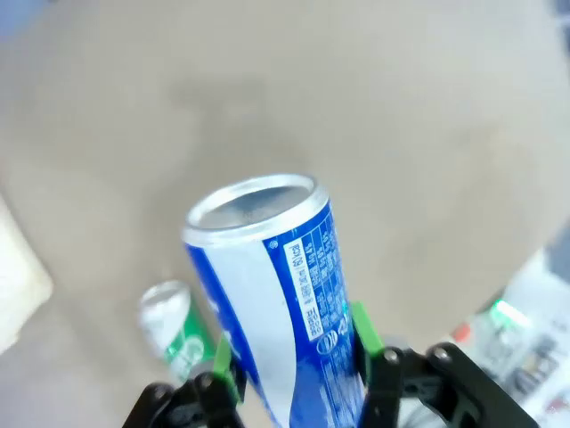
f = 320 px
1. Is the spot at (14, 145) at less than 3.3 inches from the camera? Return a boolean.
False
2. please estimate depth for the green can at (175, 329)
9.9 inches.
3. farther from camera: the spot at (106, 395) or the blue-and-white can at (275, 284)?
The spot at (106, 395).
